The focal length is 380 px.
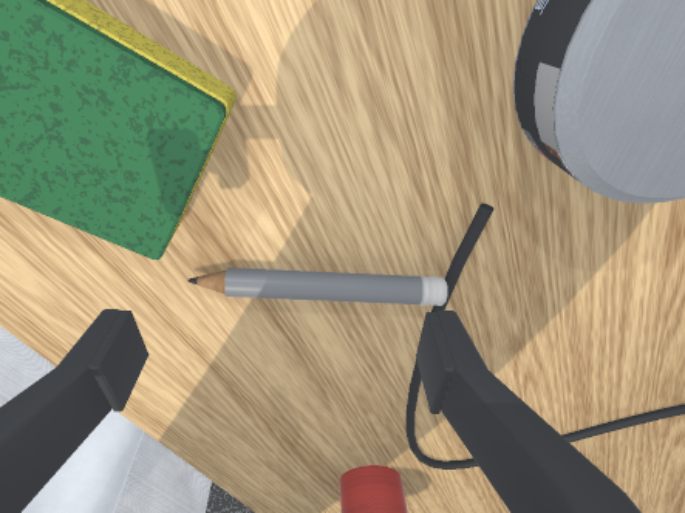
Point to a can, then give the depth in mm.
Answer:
(665, 81), 103 mm

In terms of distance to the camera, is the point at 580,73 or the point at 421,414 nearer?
the point at 580,73

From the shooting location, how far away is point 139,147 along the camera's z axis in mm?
110

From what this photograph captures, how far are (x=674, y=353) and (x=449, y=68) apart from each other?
0.713ft

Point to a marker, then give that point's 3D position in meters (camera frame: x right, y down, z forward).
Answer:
[327, 286], at (-0.008, 0.013, 0.166)

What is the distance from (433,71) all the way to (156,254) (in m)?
0.116

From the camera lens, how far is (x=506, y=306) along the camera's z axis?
0.197 metres

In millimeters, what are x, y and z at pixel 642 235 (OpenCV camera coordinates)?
(132, -9, 176)

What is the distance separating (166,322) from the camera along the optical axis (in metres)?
0.188

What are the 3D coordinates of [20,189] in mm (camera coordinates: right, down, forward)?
(-105, -22, 115)

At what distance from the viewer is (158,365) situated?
20.8 cm

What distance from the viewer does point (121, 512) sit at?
566 mm

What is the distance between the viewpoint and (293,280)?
165 millimetres

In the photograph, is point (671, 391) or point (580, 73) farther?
point (671, 391)

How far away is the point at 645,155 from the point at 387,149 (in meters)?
0.077

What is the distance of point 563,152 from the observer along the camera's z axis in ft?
0.380

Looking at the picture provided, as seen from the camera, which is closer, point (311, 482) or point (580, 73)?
point (580, 73)

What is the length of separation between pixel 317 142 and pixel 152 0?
6.7 centimetres

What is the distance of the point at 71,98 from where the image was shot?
100mm

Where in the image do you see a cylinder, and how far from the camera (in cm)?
(373,501), 27.0 cm

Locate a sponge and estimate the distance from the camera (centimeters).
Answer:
[23, 98], 9.9 centimeters
